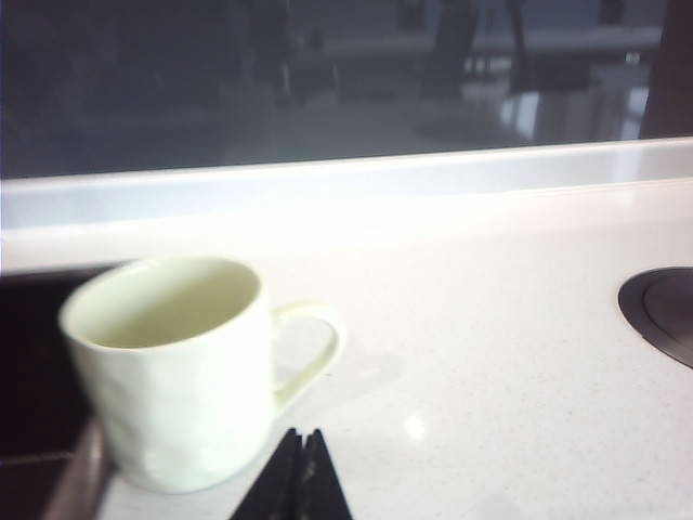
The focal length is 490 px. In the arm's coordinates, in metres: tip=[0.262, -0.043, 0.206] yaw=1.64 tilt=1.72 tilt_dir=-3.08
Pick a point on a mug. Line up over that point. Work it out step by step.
Mug: pixel (179, 369)
Spot straight below the gripper: below the picture
Gap right in the picture ≈ -0.067 m
Gap up in the picture ≈ 0.099 m
Picture right, in the arm's axes = (cos(yaw), sin(yaw)) = (cos(1.64), sin(1.64)) = (-0.069, 0.998)
Picture up, in the arm's axes = (-sin(yaw), cos(yaw)) = (-0.998, -0.069)
Move = gap right · picture right + gap up · picture up = -0.067 · (-0.069, 0.998) + 0.099 · (-0.998, -0.069) = (-0.094, -0.074) m
Target = tip + move = (0.262, -0.043) + (-0.094, -0.074) = (0.168, -0.117) m
Length of the move = √((-0.094)² + (-0.074)²) = 0.120 m
Already lined up (within 0.02 m)? 0.120 ≥ 0.02, so no
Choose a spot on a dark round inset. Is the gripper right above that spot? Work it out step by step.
Dark round inset: pixel (663, 309)
Spot straight below the gripper: below the picture
Gap right in the picture ≈ 0.240 m
Gap up in the picture ≈ 0.264 m
Picture right, in the arm's axes = (cos(yaw), sin(yaw)) = (cos(1.64), sin(1.64)) = (-0.069, 0.998)
Picture up, in the arm's axes = (-sin(yaw), cos(yaw)) = (-0.998, -0.069)
Move = gap right · picture right + gap up · picture up = 0.240 · (-0.069, 0.998) + 0.264 · (-0.998, -0.069) = (-0.280, 0.221) m
Target = tip + move = (0.262, -0.043) + (-0.280, 0.221) = (-0.018, 0.178) m
Length of the move = √((-0.280)² + 0.221²) = 0.357 m
Lined up (within 0.02 m)? 0.357 ≥ 0.02, so no
